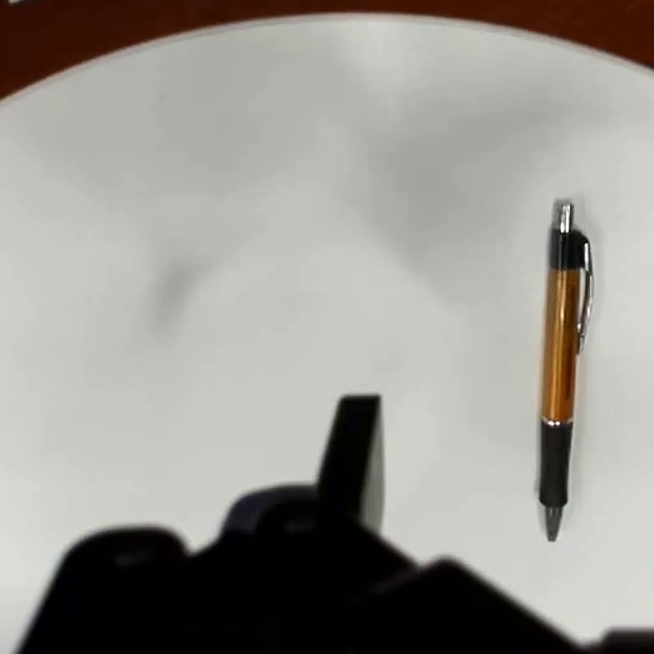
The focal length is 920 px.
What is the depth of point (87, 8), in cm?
103.7
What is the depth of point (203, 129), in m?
0.348
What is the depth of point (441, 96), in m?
0.355
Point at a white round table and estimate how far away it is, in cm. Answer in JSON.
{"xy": [59, 437], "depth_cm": 37.2}
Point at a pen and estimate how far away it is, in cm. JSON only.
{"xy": [561, 353], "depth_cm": 37.9}
